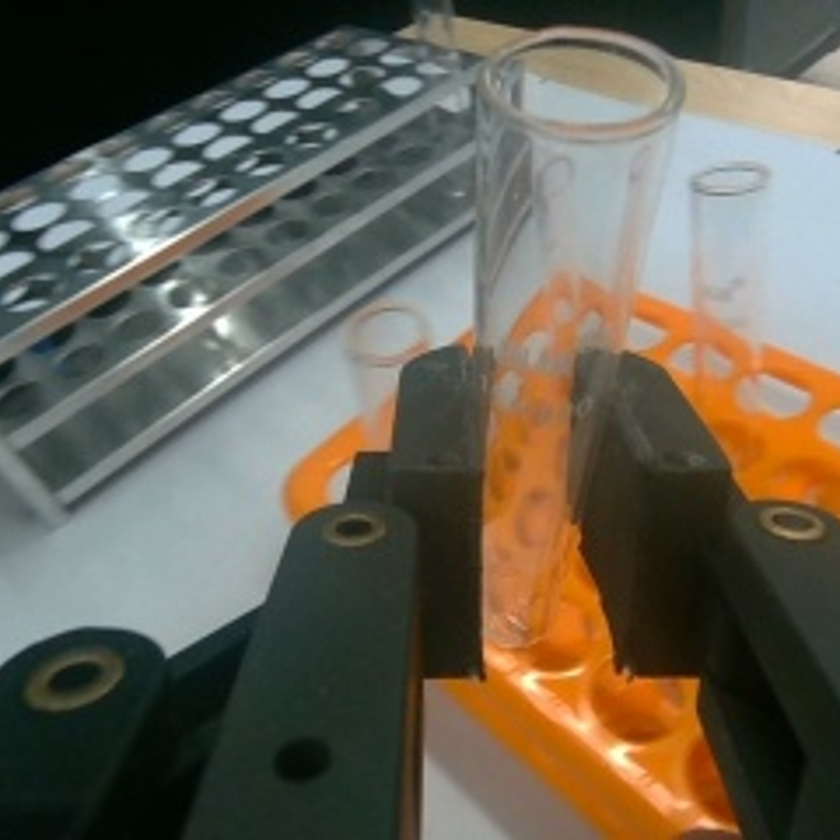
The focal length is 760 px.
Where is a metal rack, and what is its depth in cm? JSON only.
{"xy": [113, 327], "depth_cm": 27.6}
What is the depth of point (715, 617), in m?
0.08
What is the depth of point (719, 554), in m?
0.08
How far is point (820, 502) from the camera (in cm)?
17.7
